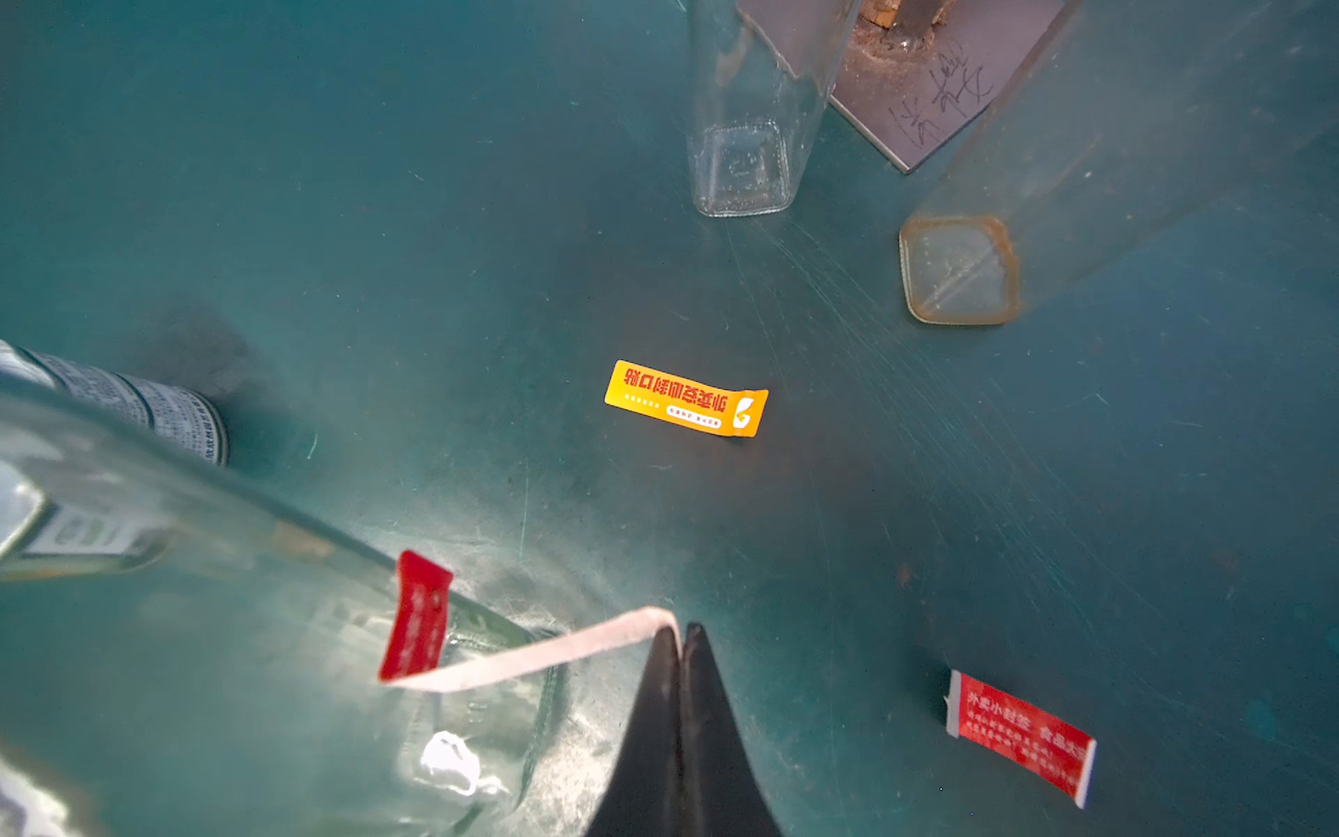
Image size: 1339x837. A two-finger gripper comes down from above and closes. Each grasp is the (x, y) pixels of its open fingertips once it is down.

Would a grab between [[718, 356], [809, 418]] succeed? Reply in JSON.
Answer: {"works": false, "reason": "slips"}

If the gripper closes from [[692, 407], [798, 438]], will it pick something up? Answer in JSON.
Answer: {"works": true}

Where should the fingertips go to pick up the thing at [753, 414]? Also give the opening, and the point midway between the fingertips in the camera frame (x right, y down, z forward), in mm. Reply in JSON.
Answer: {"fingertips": [[712, 401], [779, 429]], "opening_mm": 33, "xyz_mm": [36, 9, 221]}

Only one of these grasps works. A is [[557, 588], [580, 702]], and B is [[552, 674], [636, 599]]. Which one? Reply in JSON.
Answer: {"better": "A", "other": "too_narrow"}

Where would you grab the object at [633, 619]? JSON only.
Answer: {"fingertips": [[584, 595], [600, 678]]}

